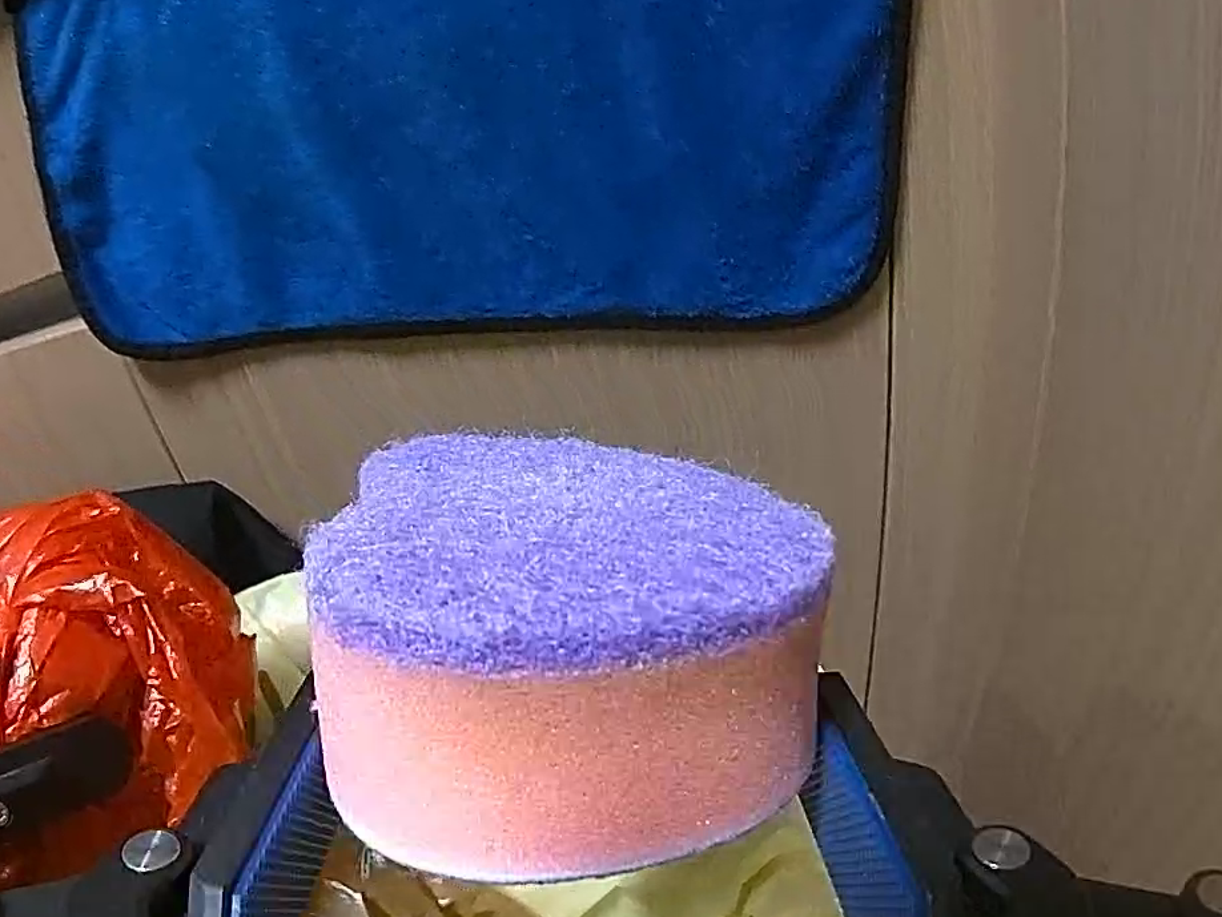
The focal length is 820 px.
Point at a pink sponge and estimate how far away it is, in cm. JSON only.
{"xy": [566, 643], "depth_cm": 7.5}
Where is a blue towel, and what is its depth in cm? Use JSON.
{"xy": [574, 67], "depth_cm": 27.6}
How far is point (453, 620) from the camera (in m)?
0.078
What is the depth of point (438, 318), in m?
0.342
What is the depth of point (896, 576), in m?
0.423
